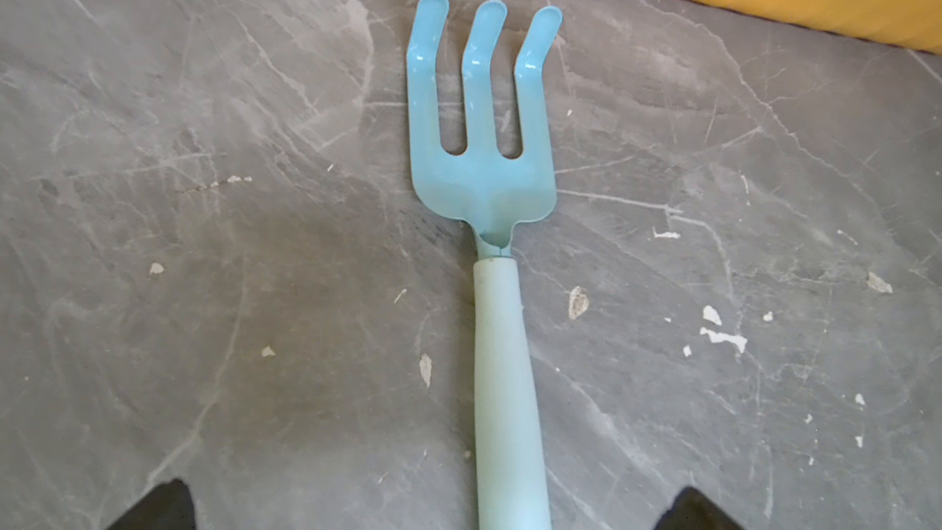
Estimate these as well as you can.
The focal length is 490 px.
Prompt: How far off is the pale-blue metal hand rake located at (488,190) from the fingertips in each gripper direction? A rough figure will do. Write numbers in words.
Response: three centimetres to the right, one centimetre up and thirteen centimetres forward

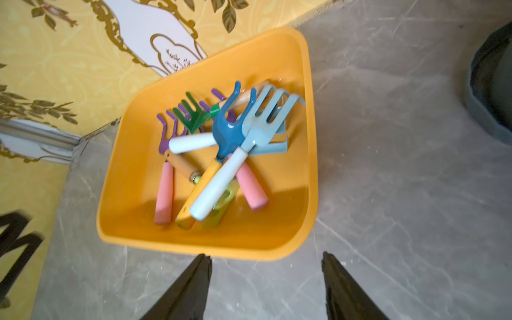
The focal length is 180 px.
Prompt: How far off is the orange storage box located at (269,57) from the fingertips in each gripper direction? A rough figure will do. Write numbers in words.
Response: one centimetre to the right, ten centimetres up and twenty-four centimetres forward

